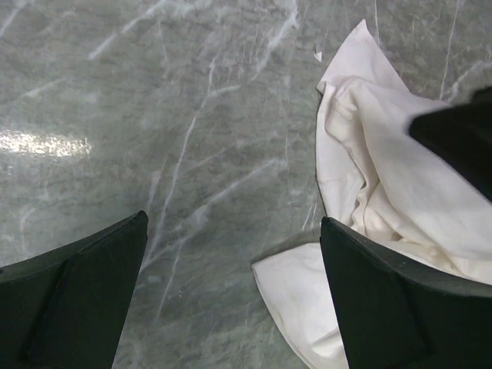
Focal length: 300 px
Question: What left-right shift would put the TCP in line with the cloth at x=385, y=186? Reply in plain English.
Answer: I need to move sideways to line up with the cloth at x=385, y=186, and the move is 13.4 cm to the right.

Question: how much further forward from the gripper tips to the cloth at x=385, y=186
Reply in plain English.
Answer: To be level with the cloth at x=385, y=186, the gripper must still advance 9.6 cm.

